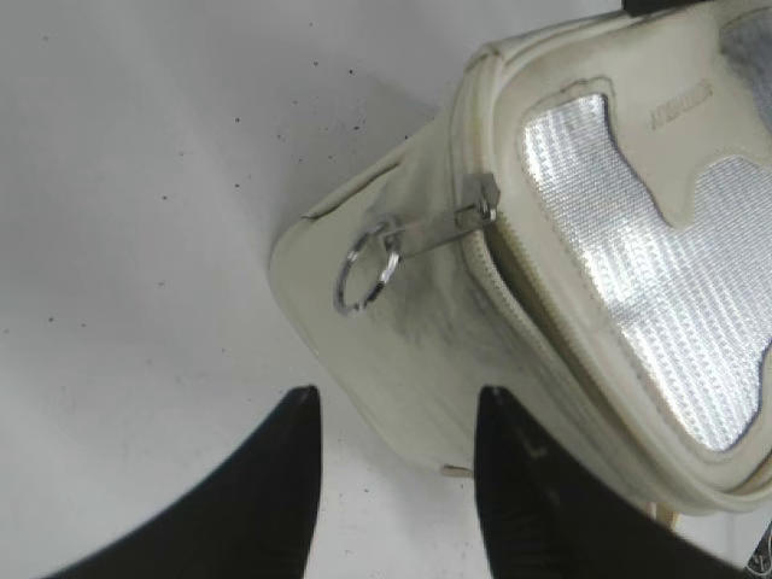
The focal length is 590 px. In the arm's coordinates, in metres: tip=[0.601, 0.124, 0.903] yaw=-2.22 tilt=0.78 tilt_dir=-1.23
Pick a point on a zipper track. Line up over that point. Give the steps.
Zipper track: pixel (515, 287)
Where the gripper would land: (229, 435)
Offset right in the image ≈ 0.032 m
Offset up in the image ≈ 0.036 m
Image right, in the arm's axes = (cos(yaw), sin(yaw)) = (cos(-2.22), sin(-2.22)) = (-0.605, -0.797)
Image up, in the arm's axes = (-sin(yaw), cos(yaw)) = (0.797, -0.605)
Move = offset right × image right + offset up × image up = 0.032 × (-0.605, -0.797) + 0.036 × (0.797, -0.605) = (0.009, -0.047) m
New position = tip + move = (0.601, 0.124) + (0.009, -0.047) = (0.610, 0.077) m
Distance to move = √(0.009² + (-0.047)²) = 0.048 m
Already lined up (within 0.02 m)? 0.048 ≥ 0.02, so no
